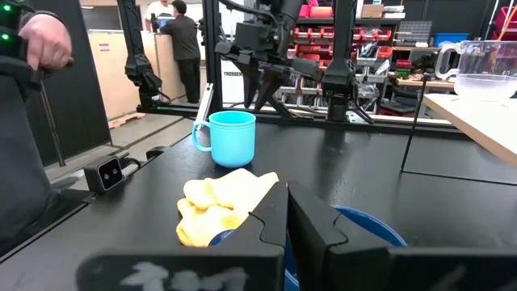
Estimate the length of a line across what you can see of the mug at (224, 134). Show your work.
Real span ~ 10.9 cm
Edges: (224, 111), (224, 166)
Span in pixels = 166 - 111 = 55 px
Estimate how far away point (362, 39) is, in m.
2.38
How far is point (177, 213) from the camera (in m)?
0.38
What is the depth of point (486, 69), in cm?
33.7
